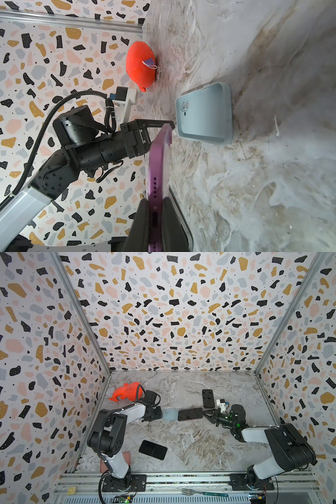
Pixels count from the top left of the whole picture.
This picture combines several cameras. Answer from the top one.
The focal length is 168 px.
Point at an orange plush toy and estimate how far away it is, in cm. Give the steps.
Pixel: (139, 65)
Endpoints: (129, 76), (153, 54)
Size in the image = √((153 − 129)² + (76 − 54)²) = 33 px
True size ≈ 9.5 cm
Depth = focal length × true size / size in the image = 168 × 9.5 / 33 = 48.4 cm
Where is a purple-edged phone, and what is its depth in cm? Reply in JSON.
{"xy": [159, 165], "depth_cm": 8.6}
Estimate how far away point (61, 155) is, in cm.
33.8
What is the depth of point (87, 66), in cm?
76.0
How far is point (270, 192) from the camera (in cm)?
15.2
